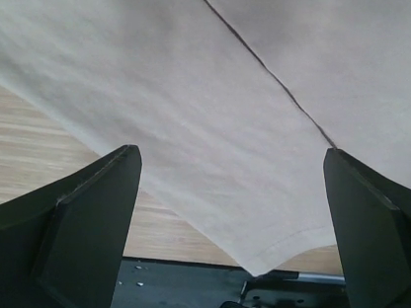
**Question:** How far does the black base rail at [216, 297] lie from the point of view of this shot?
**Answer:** about 353 millimetres

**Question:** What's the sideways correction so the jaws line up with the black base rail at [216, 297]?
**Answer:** 15 millimetres to the left

